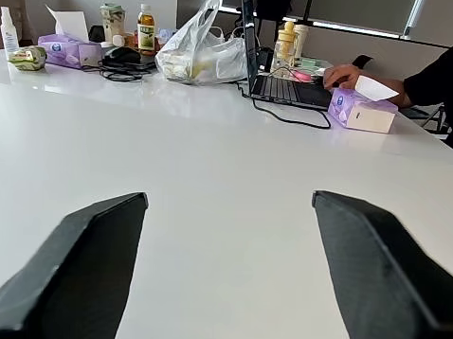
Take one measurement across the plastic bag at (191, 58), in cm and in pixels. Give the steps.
Physical size ≈ 19.3 cm
Opposite edges: (164, 75), (223, 40)
Size in pixels = √((223 - 164)² + (75 - 40)²) = 69 px
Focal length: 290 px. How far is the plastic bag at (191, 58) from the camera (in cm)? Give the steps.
Depth = focal length × physical size / size in pixels = 290 × 19.3 / 69 = 81.1 cm
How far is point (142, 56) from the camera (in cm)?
96.8
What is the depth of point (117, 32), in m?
1.158
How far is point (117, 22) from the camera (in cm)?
114.2
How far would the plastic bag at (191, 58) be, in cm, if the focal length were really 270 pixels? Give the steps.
Depth = focal length × physical size / size in pixels = 270 × 19.3 / 69 = 75.5 cm
